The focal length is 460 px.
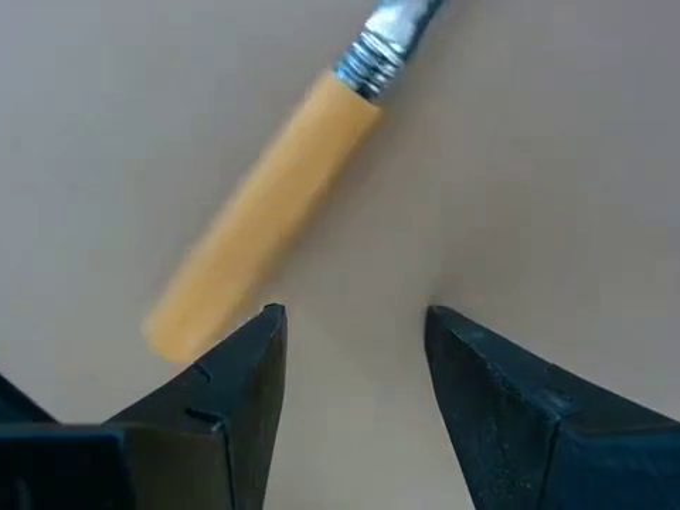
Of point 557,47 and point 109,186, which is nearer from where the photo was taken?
point 557,47

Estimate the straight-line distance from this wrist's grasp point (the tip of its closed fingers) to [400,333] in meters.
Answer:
0.008

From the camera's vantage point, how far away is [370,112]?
97 millimetres

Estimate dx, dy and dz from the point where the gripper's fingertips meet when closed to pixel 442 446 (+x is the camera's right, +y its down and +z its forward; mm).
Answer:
(19, 31, 10)

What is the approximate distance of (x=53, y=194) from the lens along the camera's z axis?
133mm

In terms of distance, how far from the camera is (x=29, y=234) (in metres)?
0.143

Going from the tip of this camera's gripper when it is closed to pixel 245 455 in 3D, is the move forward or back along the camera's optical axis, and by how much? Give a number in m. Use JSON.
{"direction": "back", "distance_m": 0.041}

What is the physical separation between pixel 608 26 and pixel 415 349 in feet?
0.249

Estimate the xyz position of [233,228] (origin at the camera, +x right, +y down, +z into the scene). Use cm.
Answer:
(-2.6, -0.6, 11.3)

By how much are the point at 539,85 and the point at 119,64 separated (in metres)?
0.095

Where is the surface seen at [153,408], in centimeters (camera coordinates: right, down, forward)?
(-2.5, 2.0, 6.0)

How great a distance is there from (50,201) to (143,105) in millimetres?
49

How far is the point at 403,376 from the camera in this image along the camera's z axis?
11.7 centimetres

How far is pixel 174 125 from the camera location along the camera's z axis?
111 mm

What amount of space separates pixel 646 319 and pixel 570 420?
0.151 feet

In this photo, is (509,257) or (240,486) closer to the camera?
(240,486)

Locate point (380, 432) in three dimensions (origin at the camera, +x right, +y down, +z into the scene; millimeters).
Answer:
(11, 48, 125)

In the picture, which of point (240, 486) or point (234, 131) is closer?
point (240, 486)

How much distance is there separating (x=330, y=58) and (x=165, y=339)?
0.290 ft

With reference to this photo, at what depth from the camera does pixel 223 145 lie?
109 mm

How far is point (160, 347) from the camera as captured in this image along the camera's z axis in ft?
0.433

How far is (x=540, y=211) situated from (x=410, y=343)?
4.3 cm

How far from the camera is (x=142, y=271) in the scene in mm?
132

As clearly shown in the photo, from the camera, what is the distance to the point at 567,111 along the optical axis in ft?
0.285

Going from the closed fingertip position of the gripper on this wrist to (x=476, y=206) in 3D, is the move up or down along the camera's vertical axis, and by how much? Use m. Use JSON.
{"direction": "up", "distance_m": 0.029}
